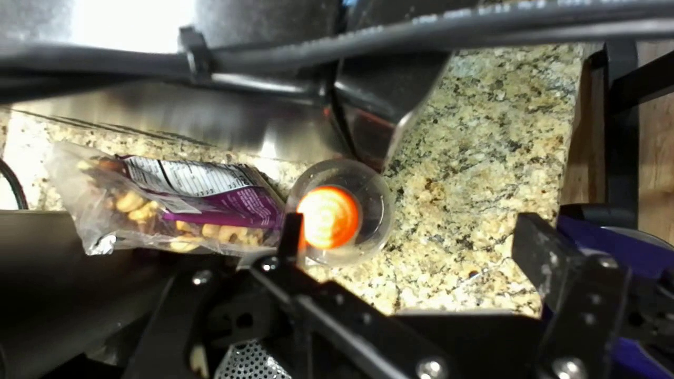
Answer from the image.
The camera sees the coke bottle at x=337, y=214 at a depth of 18.0 centimetres.
In this image, the depth of the point at x=515, y=199 is roughly 38.8 centimetres.
Of the point at x=71, y=177 and the point at x=613, y=227, nearest the camera position is the point at x=71, y=177.
